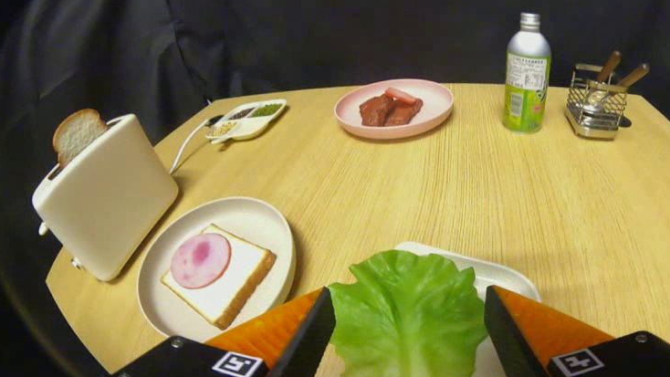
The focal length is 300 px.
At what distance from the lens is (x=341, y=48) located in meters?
0.684

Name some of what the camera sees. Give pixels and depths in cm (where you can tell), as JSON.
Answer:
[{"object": "pink plate", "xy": [429, 97], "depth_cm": 48.2}, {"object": "white tray", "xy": [500, 275], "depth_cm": 19.7}, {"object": "round white plate", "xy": [257, 215], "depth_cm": 33.4}, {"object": "green lettuce leaf", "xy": [409, 329]}, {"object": "white toaster", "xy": [107, 197]}, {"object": "wire holder", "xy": [595, 100]}]

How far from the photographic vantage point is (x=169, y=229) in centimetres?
32.4

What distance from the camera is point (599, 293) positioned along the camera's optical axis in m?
0.157

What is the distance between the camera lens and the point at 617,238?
185 mm

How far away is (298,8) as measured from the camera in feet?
2.133

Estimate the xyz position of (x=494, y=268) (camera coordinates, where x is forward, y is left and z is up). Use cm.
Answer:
(20.1, -11.9, -7.5)

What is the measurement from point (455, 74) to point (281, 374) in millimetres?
688

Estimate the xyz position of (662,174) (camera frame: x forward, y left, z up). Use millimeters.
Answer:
(207, -409, 12)

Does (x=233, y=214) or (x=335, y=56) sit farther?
(x=335, y=56)

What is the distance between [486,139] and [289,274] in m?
0.317

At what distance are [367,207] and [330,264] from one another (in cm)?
8.5

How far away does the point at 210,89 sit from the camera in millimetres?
1039

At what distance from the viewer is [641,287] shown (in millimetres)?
136

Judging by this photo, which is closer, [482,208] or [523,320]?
[523,320]

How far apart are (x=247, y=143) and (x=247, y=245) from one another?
29.6 cm

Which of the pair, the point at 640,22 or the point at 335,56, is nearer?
the point at 640,22

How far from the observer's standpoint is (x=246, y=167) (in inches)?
18.08
